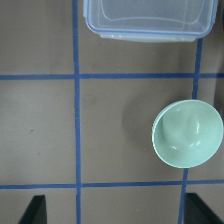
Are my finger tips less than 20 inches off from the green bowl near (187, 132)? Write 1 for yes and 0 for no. 1
